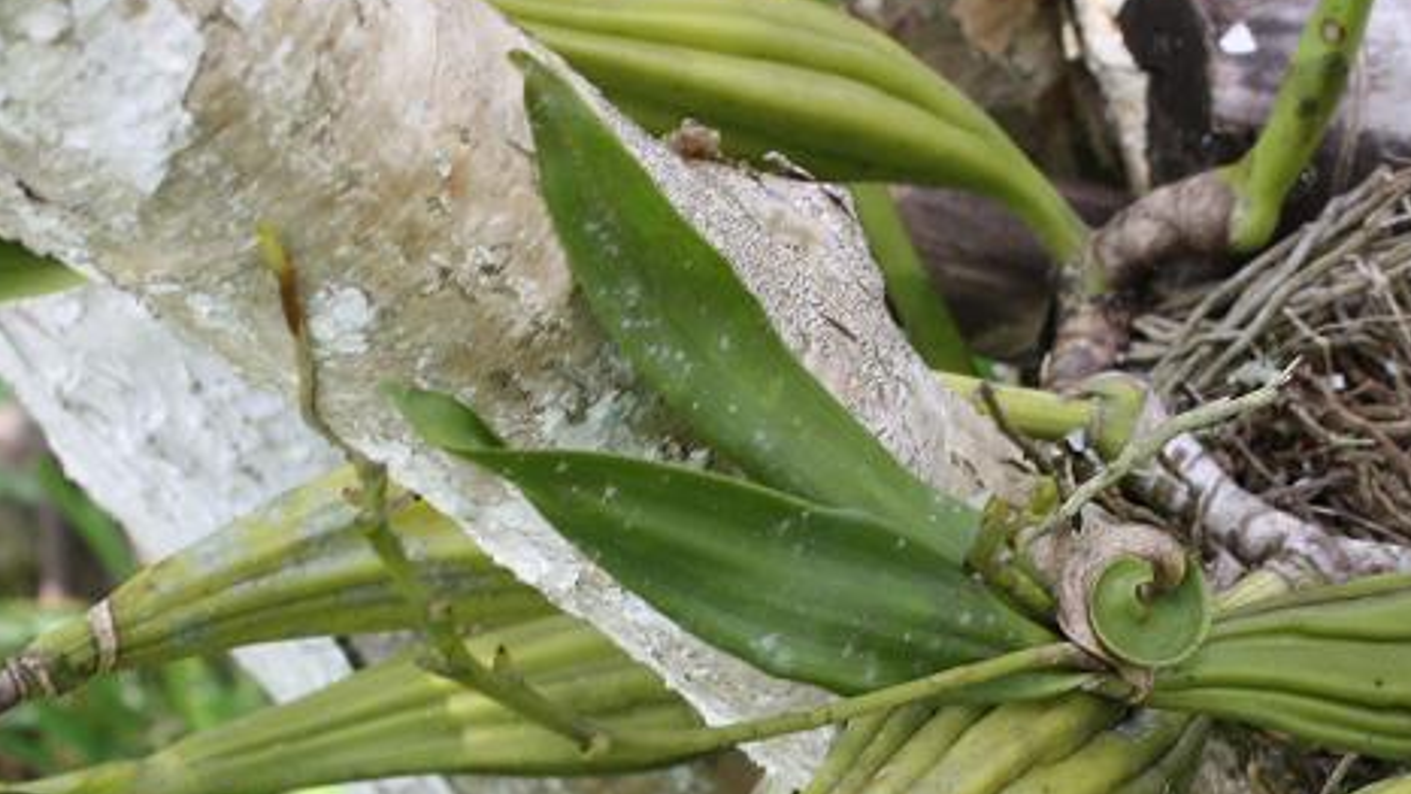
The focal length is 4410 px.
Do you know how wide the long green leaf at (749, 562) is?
That'd be about 1.0 in.
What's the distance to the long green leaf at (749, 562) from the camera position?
I'd say 27.6 in.
